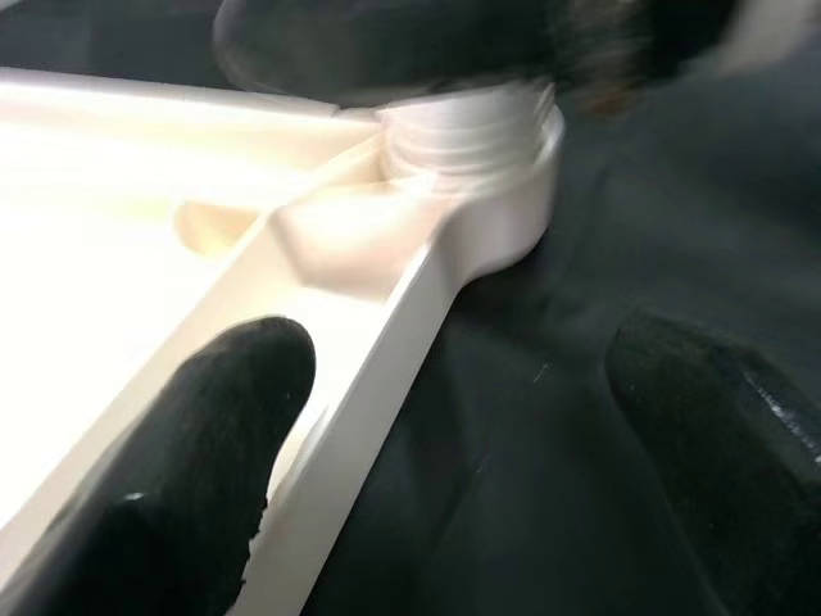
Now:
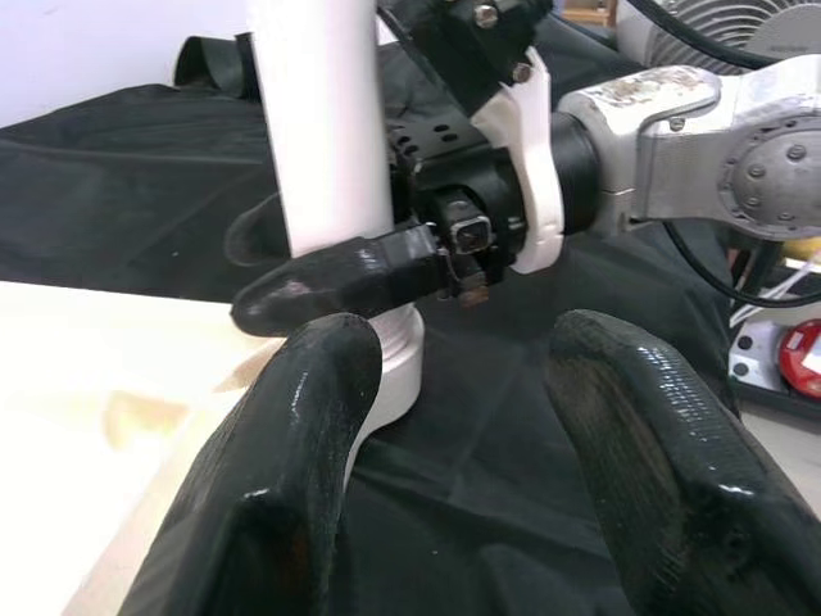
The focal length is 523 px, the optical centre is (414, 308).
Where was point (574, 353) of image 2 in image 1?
on the gripper
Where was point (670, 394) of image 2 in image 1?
on the gripper
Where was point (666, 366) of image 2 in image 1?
on the gripper
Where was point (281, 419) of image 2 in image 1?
on the gripper
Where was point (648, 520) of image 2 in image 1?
on the gripper
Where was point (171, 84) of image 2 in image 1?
out of view
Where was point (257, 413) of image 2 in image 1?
on the gripper
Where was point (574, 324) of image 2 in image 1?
on the gripper
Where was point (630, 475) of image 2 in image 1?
on the gripper
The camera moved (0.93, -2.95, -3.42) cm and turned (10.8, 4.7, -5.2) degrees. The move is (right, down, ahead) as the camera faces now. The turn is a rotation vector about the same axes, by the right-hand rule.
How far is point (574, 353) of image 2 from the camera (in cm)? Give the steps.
Same point in image 1: it moves with the camera, so can't triangulate
Depth ≈ 8.8 cm
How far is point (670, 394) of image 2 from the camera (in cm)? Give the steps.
Same point in image 1: it moves with the camera, so can't triangulate
Depth ≈ 6.6 cm
